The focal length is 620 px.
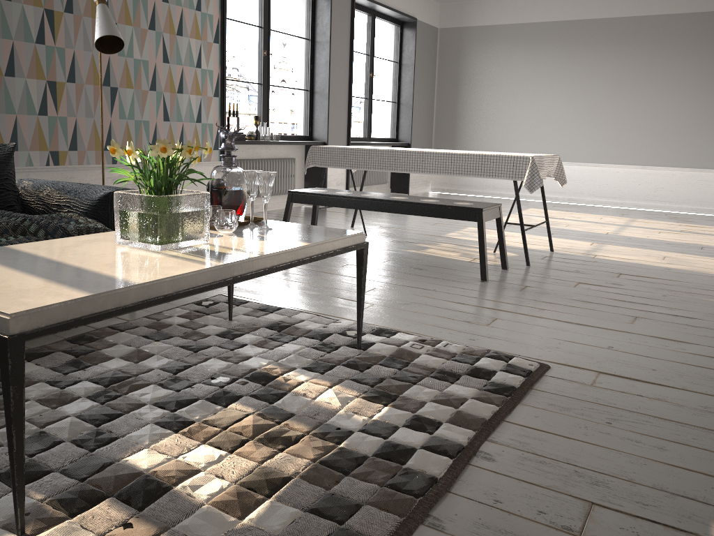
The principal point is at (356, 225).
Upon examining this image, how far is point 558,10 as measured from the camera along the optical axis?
29.3ft

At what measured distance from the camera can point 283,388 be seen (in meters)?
2.11

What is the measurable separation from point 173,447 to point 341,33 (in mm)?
6494

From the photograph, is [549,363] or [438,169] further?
[438,169]

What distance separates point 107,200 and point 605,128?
7.61 meters

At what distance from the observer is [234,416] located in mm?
1891

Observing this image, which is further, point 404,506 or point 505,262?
point 505,262

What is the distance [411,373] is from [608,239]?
415 cm

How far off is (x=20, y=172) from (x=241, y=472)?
11.4 feet

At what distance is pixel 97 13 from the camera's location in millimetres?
3598

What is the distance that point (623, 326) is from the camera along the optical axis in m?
3.03

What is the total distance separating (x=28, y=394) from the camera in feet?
6.57

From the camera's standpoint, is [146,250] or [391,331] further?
[391,331]

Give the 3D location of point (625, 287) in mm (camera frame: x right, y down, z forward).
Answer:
(1678, 387, 3851)

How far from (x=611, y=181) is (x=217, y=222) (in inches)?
306

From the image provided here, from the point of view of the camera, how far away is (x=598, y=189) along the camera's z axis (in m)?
8.92

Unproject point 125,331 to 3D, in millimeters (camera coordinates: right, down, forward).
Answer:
(-995, 453, 2655)

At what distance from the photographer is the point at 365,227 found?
598 cm

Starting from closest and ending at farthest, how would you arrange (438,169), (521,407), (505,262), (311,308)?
1. (521,407)
2. (311,308)
3. (505,262)
4. (438,169)

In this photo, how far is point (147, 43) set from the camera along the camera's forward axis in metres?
5.04

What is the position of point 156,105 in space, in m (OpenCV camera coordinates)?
(-1.69, -1.01, 5.19)

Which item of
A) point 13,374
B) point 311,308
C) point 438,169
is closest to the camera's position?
point 13,374

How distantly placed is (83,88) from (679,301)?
14.0ft
